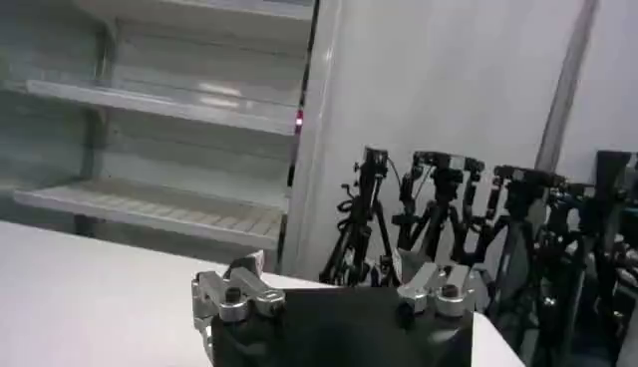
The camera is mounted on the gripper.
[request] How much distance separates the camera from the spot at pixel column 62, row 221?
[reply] 133.9 centimetres.
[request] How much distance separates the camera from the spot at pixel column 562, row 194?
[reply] 104.7 centimetres.
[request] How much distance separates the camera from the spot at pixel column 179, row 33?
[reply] 136.2 centimetres.
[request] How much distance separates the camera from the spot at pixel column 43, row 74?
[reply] 112.6 centimetres.
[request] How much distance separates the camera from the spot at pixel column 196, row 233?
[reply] 105.2 centimetres.
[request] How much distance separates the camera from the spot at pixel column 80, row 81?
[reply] 129.0 centimetres.
